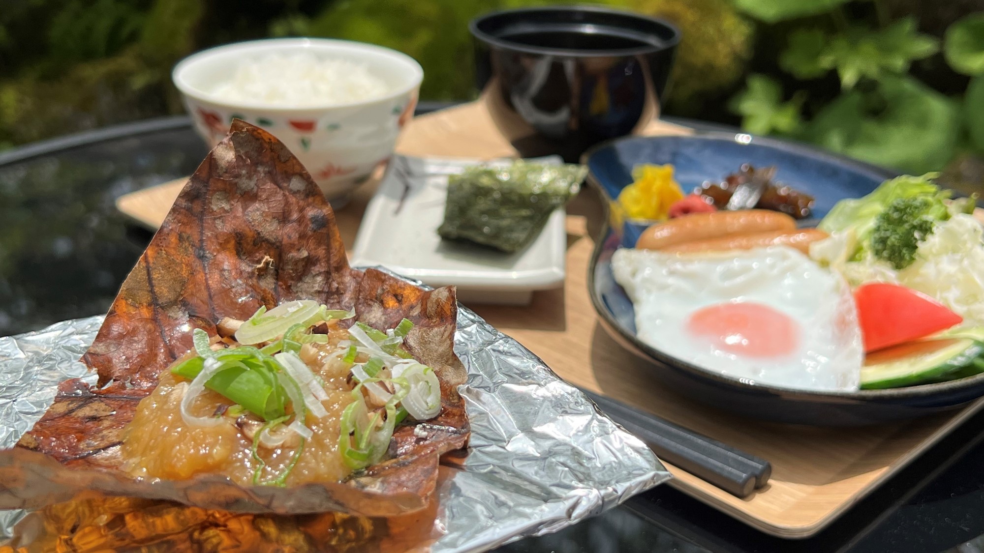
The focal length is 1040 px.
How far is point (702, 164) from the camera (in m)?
0.570
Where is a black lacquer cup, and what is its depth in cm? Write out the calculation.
Position in the image: (570, 75)
Edges: (476, 79), (671, 67)
Apparent size = sqrt((671 - 476)**2 + (79 - 67)**2) = 195 px
Real size ~ 10.6 cm
Distance = focal length * real size / apparent size = 1040 * 10.6 / 195 = 56.5 cm
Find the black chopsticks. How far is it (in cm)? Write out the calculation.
Position in the image: (690, 450)
Edges: (581, 391), (762, 485)
Apparent size = sqrt((762 - 581)**2 + (485 - 391)**2) = 204 px
Real size ~ 7.0 cm
Distance = focal length * real size / apparent size = 1040 * 7.0 / 204 = 35.7 cm
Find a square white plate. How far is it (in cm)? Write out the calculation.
Position in the image: (447, 260)
Edges: (367, 207), (562, 281)
Apparent size = sqrt((562 - 367)**2 + (281 - 207)**2) = 209 px
Real size ~ 9.6 cm
Distance = focal length * real size / apparent size = 1040 * 9.6 / 209 = 47.8 cm
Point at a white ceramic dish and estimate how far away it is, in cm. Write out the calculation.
Position in the image: (313, 127)
Edges: (175, 84), (405, 123)
Apparent size = sqrt((405 - 175)**2 + (123 - 84)**2) = 233 px
Real size ~ 11.5 cm
Distance = focal length * real size / apparent size = 1040 * 11.5 / 233 = 51.3 cm
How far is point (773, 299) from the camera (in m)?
0.445
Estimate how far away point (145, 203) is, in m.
0.526
